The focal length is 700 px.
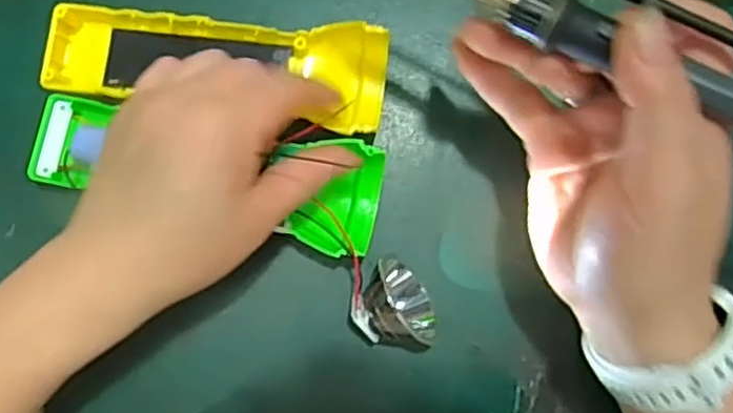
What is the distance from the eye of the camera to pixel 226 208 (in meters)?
0.259

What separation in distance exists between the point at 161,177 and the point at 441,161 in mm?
148

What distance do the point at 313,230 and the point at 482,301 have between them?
0.090 metres

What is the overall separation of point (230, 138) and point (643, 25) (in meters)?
0.145

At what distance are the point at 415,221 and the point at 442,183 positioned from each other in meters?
0.023

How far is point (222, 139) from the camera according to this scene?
25.3 centimetres

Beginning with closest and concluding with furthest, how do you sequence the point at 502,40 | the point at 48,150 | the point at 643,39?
the point at 643,39, the point at 502,40, the point at 48,150

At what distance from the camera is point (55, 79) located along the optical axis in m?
0.326

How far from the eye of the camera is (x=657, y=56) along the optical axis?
21.8 centimetres

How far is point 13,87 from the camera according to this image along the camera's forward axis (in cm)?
33.8

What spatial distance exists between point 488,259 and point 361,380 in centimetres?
8.4

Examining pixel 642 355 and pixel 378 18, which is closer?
pixel 642 355

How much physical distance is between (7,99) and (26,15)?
4.4cm

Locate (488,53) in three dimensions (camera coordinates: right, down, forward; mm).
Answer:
(45, -57, 258)

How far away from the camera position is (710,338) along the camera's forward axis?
0.256 metres

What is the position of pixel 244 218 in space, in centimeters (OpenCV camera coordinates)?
(-4.7, 0.4, 26.7)

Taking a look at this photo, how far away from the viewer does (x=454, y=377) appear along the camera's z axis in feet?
1.124

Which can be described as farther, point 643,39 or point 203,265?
point 203,265

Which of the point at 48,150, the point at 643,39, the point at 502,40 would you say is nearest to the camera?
the point at 643,39

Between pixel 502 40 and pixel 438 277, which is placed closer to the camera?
pixel 502 40

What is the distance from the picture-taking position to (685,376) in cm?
25.5

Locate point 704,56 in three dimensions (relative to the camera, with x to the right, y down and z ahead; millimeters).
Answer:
(118, -53, 247)

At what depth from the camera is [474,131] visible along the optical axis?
35.0cm
